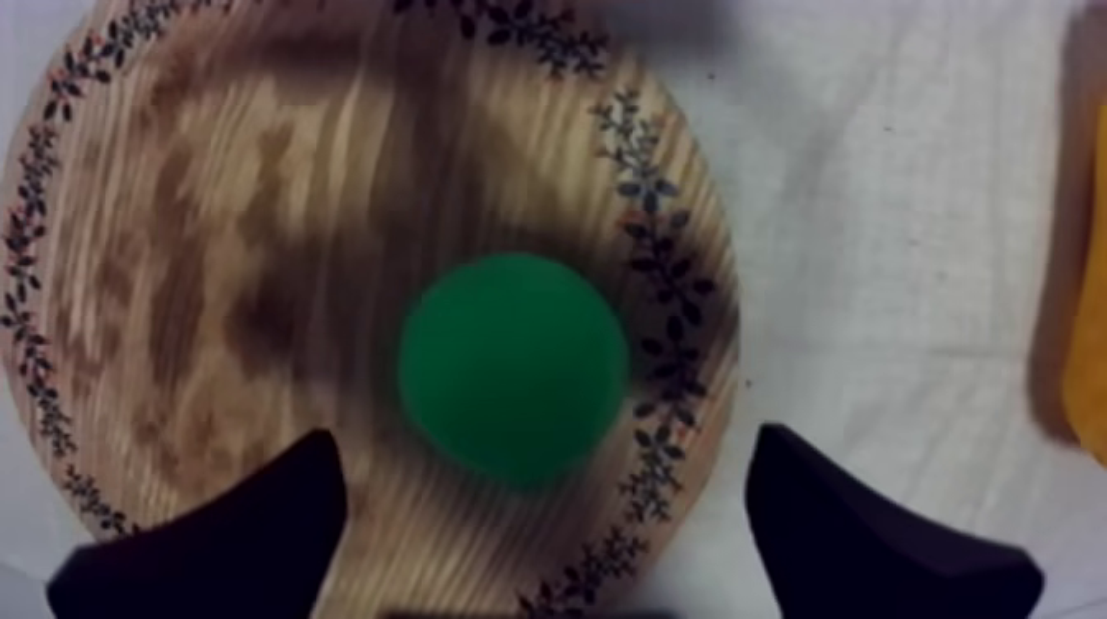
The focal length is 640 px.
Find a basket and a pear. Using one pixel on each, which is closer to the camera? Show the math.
Basket: at (1078, 354), depth ≈ 21.7 cm
Pear: at (516, 367), depth ≈ 16.1 cm
Comparison: 16.1 < 21.7
Closer to the camera: pear
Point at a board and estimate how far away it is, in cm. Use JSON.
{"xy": [233, 280], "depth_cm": 20.4}
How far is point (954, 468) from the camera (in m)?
0.24
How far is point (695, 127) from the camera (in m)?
0.20
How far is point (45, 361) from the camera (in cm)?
20.3
